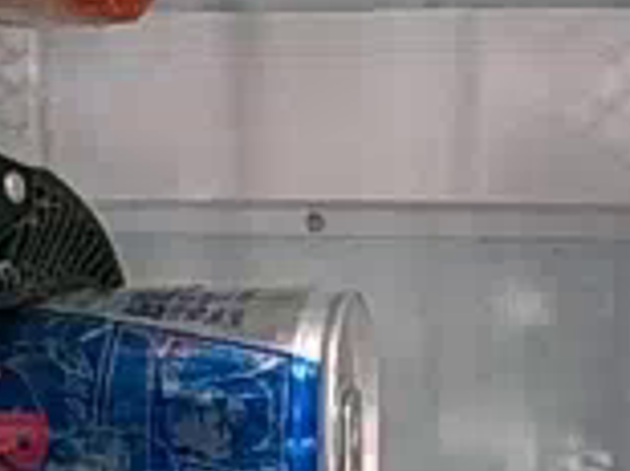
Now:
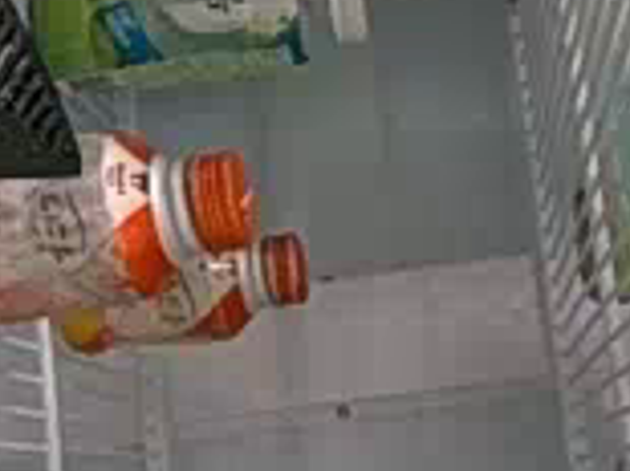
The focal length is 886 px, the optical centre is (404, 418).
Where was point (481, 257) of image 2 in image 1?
[561, 6]
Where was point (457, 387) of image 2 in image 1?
[494, 206]
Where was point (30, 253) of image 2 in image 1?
out of view
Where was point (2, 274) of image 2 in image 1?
out of view
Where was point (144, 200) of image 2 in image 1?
out of view
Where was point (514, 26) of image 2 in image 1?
out of view
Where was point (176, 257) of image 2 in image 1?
out of view
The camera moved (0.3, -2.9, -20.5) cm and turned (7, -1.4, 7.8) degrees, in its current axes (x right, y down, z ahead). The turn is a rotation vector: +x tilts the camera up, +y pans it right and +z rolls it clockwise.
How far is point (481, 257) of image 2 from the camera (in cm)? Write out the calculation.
Match in image 1: (561, 6)
Lens distortion: small
With the camera's turn undone = (561, 6) rotated by (-7, 1.4, -7.8) degrees = (527, 112)
Disparity in y = 112 - 257 = -145 px
Pixels from centre = 112 - 418 = -306 px
Depth = (focal length * move down - pixels from centre * move ahead) / disparity = (886 * (-2.9) - (-306) * (-20.5)) / (-145) = (-2569.4 - 6273) / (-145) = -8842.4 / (-145) = 61.0 cm
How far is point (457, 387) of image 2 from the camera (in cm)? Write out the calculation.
Match in image 1: (494, 206)
Lens distortion: small
With the camera's turn undone = (494, 206) rotated by (-7, 1.4, -7.8) degrees = (492, 306)
Disparity in y = 306 - 387 = -81 px
Pixels from centre = 306 - 418 = -112 px
Depth = (focal length * move down - pixels from centre * move ahead) / disparity = (886 * (-2.9) - (-112) * (-20.5)) / (-81) = (-2569.4 - 2296) / (-81) = -4865.4 / (-81) = 60.1 cm
